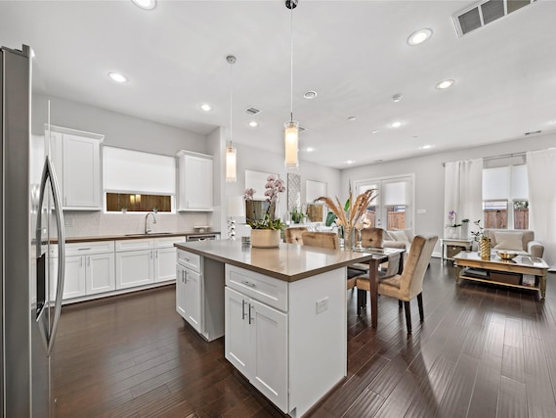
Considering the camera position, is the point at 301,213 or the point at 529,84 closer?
the point at 529,84

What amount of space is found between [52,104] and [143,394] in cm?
399

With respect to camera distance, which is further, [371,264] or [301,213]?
[301,213]

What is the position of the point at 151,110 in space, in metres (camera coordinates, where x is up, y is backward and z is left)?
(1.61, -3.68, 2.06)

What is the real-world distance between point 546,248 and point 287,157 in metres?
6.33

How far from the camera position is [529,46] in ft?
7.62

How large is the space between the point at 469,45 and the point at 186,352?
12.9 feet

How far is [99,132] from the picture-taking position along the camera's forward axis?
3.62 meters

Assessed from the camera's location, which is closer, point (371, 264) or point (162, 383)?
point (162, 383)

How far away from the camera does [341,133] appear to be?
4827mm

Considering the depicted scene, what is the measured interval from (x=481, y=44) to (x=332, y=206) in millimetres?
2111

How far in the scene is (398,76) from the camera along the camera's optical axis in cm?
282

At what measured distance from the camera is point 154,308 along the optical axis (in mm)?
2908

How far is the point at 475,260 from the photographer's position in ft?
12.4

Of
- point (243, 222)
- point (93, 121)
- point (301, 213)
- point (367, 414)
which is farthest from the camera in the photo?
point (301, 213)

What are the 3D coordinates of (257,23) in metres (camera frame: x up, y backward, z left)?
(1.63, -2.00, 0.18)

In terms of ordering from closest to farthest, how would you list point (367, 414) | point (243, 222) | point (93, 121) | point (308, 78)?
point (367, 414)
point (308, 78)
point (93, 121)
point (243, 222)

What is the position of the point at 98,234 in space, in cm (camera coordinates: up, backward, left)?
(-40, -360, 289)

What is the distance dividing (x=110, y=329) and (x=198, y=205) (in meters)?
2.46

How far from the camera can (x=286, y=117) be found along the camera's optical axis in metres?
3.98

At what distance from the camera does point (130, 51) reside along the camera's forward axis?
2.30 metres

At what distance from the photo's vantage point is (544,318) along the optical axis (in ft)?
8.60

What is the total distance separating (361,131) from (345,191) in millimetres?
3969
